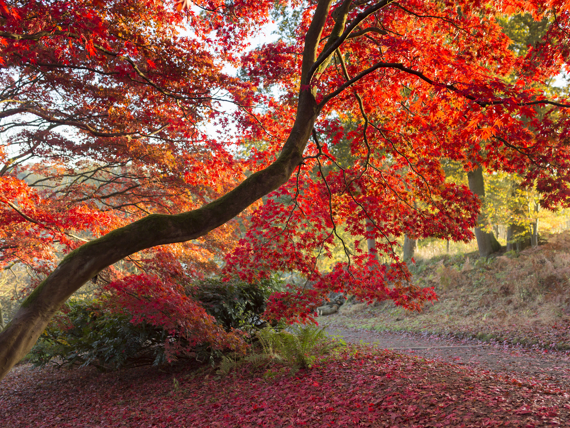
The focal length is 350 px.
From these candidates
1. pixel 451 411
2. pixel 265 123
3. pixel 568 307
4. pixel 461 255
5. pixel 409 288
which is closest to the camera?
pixel 451 411

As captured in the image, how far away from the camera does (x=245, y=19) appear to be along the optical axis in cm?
666

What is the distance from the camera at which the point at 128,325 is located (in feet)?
22.4

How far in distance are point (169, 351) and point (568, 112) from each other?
25.5 feet

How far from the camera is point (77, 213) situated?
5.96m

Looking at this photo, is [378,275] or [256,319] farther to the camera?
[256,319]

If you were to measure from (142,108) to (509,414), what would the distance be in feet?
26.0

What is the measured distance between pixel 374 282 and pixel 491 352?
12.7ft

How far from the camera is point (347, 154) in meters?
15.0

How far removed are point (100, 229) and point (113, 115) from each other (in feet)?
9.07

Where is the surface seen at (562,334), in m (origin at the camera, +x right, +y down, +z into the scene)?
(5.80, 2.51, 7.31)

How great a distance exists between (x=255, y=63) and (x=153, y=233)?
5292mm

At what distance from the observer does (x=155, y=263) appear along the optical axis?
19.5 feet

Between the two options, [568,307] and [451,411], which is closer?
[451,411]

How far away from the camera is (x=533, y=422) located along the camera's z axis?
3.05 m

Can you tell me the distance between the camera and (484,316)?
9.79 metres

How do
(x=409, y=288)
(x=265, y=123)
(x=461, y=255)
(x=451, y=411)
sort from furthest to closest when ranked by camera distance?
(x=461, y=255), (x=265, y=123), (x=409, y=288), (x=451, y=411)

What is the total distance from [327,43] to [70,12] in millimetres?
3325

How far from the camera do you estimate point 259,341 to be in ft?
23.8

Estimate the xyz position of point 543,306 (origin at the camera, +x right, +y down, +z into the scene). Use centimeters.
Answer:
(658, 236, 892)

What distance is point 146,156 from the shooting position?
27.8ft

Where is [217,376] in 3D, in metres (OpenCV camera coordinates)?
(-1.21, 2.93, 6.36)
